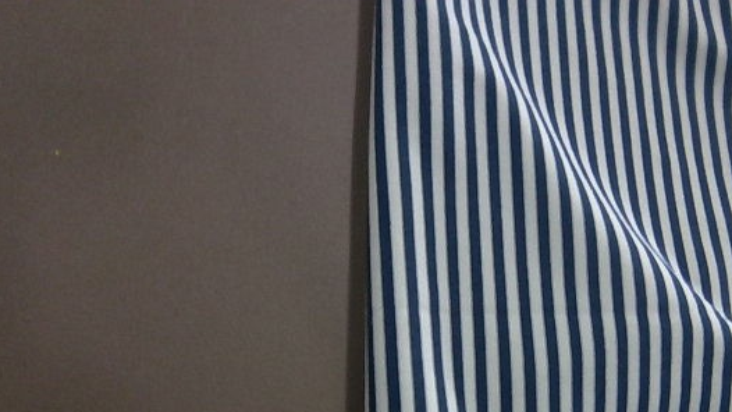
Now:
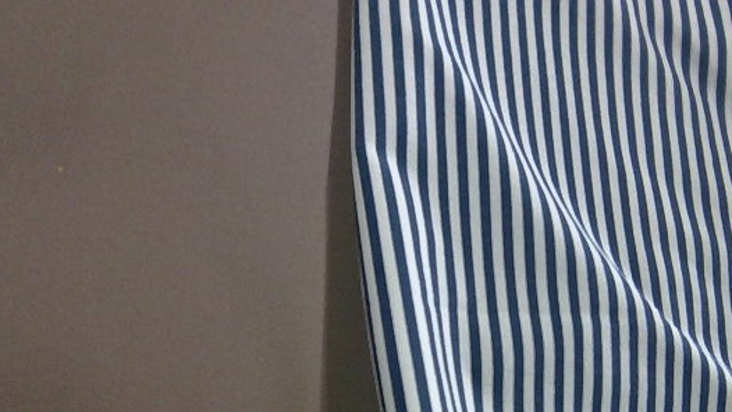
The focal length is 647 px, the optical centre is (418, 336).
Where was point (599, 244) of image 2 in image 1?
[644, 237]
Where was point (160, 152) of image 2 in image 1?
[168, 137]
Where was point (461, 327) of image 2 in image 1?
[487, 332]
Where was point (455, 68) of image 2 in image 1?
[484, 49]
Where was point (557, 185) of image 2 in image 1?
[597, 174]
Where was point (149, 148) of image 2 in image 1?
[156, 132]
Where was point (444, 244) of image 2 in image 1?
[475, 240]
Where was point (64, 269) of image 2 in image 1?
[62, 263]
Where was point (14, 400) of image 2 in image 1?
[6, 405]
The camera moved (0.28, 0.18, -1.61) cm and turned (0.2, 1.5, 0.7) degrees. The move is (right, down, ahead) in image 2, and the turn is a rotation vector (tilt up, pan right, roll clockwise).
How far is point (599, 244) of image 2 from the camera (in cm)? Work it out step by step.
Match in image 1: (644, 237)
Lens distortion: small
Without the rotation = (644, 237) rotated by (-0.2, -1.5, -0.7) degrees = (624, 238)
Disparity in x = 624 − 599 = 25 px
Pixels from centre = 624 − 418 = 206 px
Depth = (focal length × move right − pixels from centre × move ahead) ÷ disparity = (647 × 0.28 − 206 × (-1.61)) ÷ 25 = (181.16 − (-331.66)) ÷ 25 = 512.82 ÷ 25 = 20.5 cm
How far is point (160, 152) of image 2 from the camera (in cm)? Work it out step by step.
Match in image 1: (168, 137)
Lens distortion: small
Without the rotation = (168, 137) rotated by (-0.2, -1.5, -0.7) degrees = (146, 141)
Disparity in x = 146 − 160 = -14 px
Pixels from centre = 146 − 418 = -272 px
Depth = (focal length × move right − pixels from centre × move ahead) ÷ disparity = (647 × 0.28 − (-272) × (-1.61)) ÷ (-14) = (181.16 − 437.92) ÷ (-14) = -256.76 ÷ (-14) = 18.3 cm
